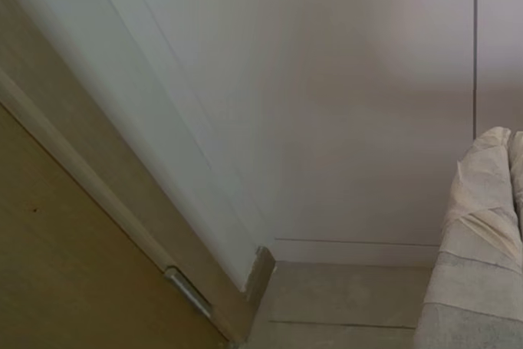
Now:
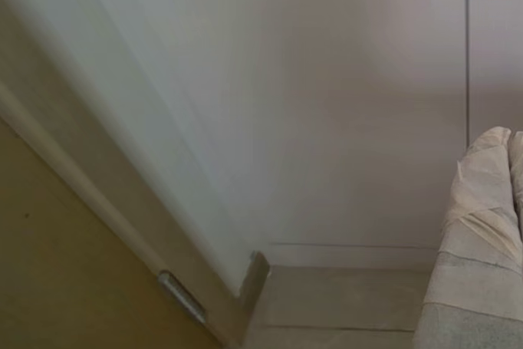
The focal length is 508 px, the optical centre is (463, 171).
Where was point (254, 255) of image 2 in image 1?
[260, 251]
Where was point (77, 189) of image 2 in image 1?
[84, 185]
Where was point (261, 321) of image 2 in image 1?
[266, 316]
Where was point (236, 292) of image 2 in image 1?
[242, 287]
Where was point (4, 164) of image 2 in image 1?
[12, 160]
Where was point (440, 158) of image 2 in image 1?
[446, 156]
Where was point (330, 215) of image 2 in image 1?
[336, 211]
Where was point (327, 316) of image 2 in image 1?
[332, 312]
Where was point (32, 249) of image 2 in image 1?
[40, 245]
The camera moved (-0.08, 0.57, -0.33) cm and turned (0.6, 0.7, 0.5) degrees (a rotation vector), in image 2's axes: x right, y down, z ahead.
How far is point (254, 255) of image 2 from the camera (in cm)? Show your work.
In image 1: (260, 251)
Lens distortion: small
Corrected for the turn = (260, 251) rotated by (-0.6, -0.7, -0.5) degrees = (253, 259)
Shift in y = 259 - 255 = 4 px, too small to triangulate
Depth by eye ~ 115.7 cm
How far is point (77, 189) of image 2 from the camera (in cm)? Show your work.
In image 1: (84, 185)
Lens distortion: small
Corrected for the turn = (84, 185) rotated by (-0.6, -0.7, -0.5) degrees = (74, 194)
Shift in y = 194 - 189 = 5 px, too small to triangulate
Depth by eye ~ 63.4 cm
